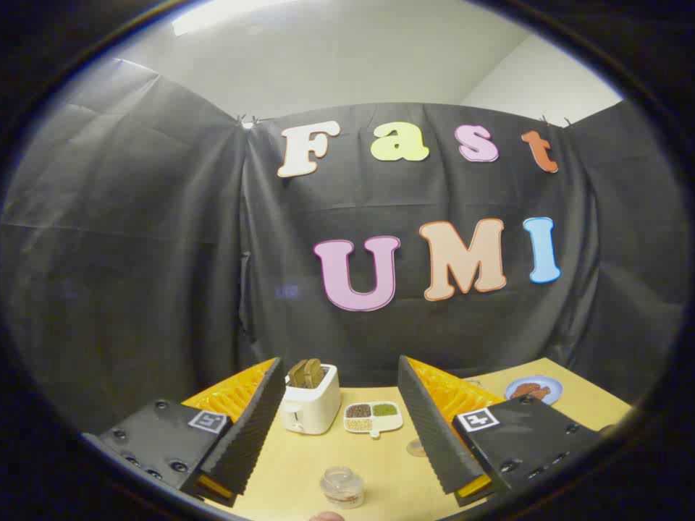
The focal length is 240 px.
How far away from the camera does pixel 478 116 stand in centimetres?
82.9

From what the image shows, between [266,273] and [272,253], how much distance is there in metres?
0.089

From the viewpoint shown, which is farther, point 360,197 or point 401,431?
point 360,197

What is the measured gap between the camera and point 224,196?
779mm

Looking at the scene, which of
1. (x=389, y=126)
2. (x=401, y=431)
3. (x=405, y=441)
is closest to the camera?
(x=405, y=441)

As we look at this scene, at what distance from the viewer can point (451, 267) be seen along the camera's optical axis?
80.7 centimetres

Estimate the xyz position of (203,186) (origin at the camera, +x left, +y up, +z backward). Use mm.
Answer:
(496, 298, -671)

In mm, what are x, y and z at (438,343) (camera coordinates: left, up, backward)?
(-343, -356, -797)

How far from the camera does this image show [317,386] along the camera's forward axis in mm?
478

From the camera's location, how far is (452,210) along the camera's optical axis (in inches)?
32.36

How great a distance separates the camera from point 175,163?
21.42 inches

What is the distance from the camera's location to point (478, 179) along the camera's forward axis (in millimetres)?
820

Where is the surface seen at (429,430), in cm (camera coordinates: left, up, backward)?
(-3.6, -8.6, -7.3)

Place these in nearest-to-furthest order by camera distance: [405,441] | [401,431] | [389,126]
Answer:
[405,441] < [401,431] < [389,126]

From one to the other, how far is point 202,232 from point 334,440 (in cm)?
80.2

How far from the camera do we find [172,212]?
556 millimetres

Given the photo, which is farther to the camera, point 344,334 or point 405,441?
point 344,334

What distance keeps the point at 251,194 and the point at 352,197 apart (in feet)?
1.351

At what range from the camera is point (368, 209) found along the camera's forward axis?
0.854 m

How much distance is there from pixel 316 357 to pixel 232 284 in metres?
0.452

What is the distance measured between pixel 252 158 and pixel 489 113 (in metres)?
1.203

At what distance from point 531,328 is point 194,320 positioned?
1281 mm
